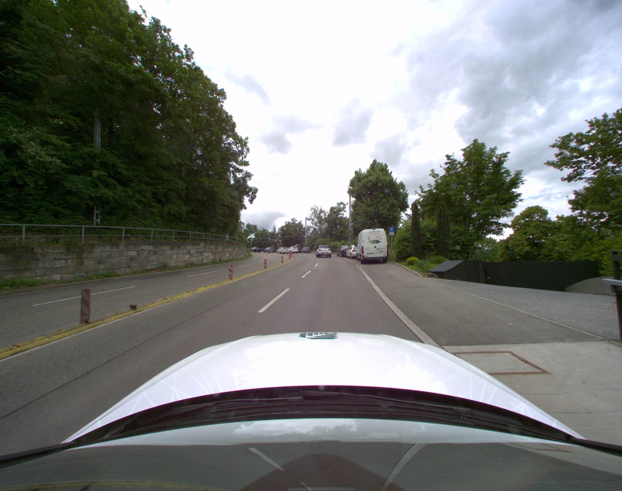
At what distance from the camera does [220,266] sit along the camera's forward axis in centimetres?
2030

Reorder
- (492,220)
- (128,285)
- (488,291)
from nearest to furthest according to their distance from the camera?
(488,291) → (128,285) → (492,220)

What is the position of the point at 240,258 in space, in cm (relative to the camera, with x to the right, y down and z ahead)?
(-956, 183, 2970)

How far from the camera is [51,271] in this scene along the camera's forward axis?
31.1ft

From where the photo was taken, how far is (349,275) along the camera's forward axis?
11551mm

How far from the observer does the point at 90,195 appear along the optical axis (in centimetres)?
1205

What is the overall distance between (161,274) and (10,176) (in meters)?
7.20

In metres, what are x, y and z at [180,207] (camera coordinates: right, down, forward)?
(-10.77, -2.90, 18.64)

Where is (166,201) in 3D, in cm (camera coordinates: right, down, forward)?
(-1178, -329, 1842)

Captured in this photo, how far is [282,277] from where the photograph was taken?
11146mm

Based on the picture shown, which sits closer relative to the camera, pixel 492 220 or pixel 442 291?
pixel 442 291

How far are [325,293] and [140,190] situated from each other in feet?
48.9

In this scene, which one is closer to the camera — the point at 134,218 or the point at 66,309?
the point at 66,309

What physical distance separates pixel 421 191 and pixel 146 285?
18.1 meters

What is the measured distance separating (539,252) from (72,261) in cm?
4278

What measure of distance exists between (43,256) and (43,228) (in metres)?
2.32

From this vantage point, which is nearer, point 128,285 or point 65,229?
point 128,285

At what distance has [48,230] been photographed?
35.6 ft

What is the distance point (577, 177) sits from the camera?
1853 cm

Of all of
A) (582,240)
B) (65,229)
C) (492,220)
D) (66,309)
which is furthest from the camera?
(582,240)

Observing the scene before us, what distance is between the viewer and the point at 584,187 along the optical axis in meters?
16.1

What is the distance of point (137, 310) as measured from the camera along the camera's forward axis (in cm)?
550

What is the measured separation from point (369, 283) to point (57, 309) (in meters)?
9.20
